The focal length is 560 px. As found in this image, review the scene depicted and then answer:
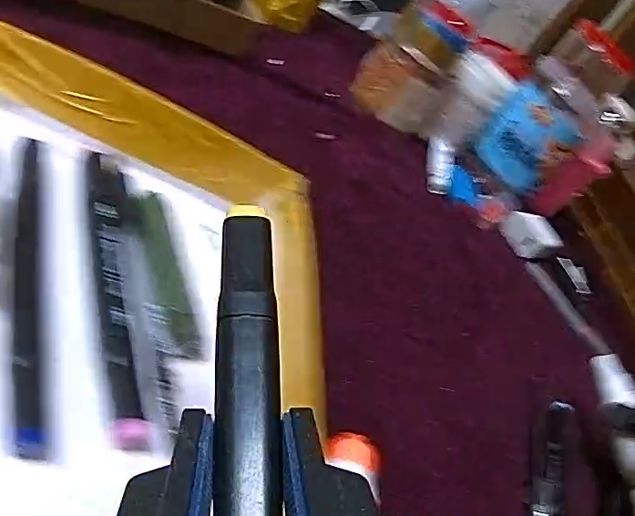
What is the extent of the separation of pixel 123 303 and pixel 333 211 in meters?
0.200

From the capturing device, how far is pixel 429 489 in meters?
0.260

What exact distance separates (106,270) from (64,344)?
0.113ft

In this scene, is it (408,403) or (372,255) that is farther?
(372,255)

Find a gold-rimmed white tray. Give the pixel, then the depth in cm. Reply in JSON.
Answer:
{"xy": [128, 112], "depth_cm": 25.7}

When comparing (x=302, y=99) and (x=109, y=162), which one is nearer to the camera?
(x=109, y=162)

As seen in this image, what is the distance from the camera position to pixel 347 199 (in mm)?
402

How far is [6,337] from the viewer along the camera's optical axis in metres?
0.162

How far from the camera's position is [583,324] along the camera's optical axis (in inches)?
21.26

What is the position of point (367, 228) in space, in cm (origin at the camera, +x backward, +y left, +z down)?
(-39.3, -3.5, -2.1)

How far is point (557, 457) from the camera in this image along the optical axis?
0.345 m

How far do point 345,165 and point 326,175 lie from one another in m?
0.039

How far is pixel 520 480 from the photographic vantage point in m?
0.312

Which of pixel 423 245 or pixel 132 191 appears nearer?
pixel 132 191

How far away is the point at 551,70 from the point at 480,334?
335mm

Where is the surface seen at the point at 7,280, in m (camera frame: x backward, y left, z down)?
(-0.177, 0.109, 0.007)

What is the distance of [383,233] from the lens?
1.310 ft

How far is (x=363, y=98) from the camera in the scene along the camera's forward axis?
541 millimetres

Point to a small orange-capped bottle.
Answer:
[353,454]
